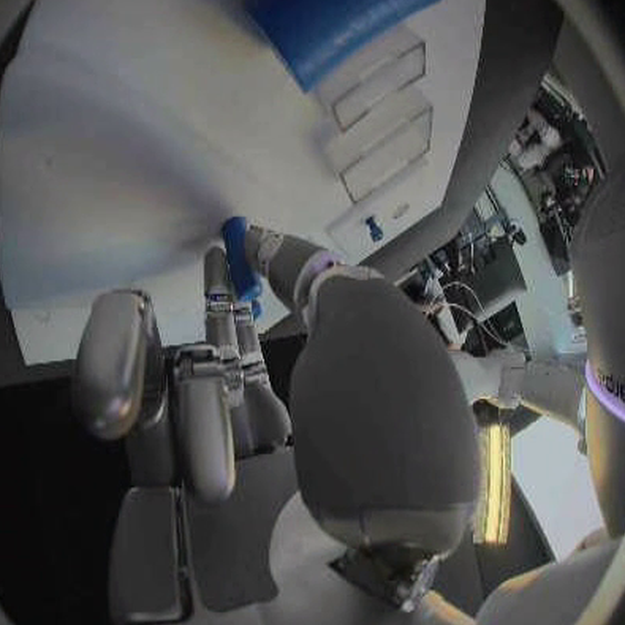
Estimate the camera's range to the surface at [200, 220]. Answer in centimeters.
Answer:
11.4 centimeters
How far is the surface at [257, 168] to the surface at [329, 238]? Answer in centimeters.
Answer:
12.0 centimeters
The surface at [451, 257] to the surface at [423, 111], how far? Answer in centimeters.
Answer:
89.5 centimeters
What distance separates the surface at [159, 212] from the surface at [200, 220]? Answer in centimeters.
Answer:
2.7 centimeters
does the surface at [257, 168] exceed 23 centimeters in distance from the camera
(Y/N)
Answer:
N
The surface at [329, 238] — depth? Answer in centimeters.
Answer:
21.6 centimeters
The surface at [442, 168] — depth? Answer in centimeters.
Answer:
19.7 centimeters
Estimate how far from the lens the surface at [159, 212] is. Answer in centimeters.
Answer:
9.0 centimeters
